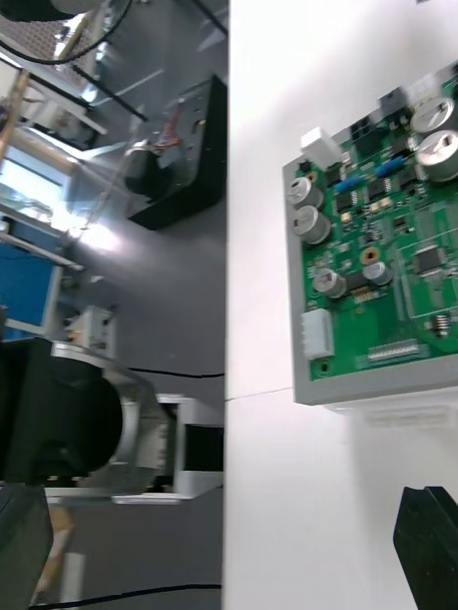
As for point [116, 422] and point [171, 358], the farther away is point [171, 358].
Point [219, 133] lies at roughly 188 centimeters from the camera.
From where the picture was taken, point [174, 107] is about 208 centimeters away.
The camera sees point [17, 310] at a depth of 234 centimeters.
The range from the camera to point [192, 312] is 170 centimeters.
